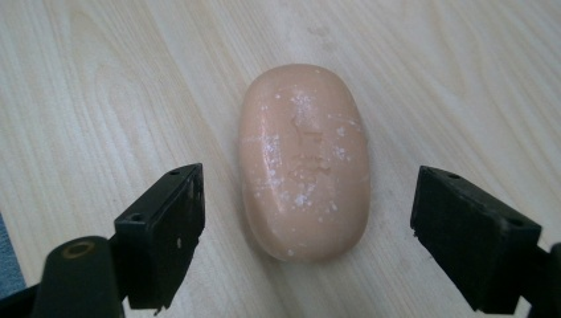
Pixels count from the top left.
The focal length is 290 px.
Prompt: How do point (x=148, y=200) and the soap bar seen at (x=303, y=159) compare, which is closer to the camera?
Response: point (x=148, y=200)

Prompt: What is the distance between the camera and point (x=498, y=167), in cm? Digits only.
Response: 15.1

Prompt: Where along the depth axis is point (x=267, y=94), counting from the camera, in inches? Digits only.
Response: 5.1

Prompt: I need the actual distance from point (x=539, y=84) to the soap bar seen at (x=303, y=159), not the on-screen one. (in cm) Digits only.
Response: 14.8

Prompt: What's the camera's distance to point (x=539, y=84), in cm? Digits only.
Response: 16.1

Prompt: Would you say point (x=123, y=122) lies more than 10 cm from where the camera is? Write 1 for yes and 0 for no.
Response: 1

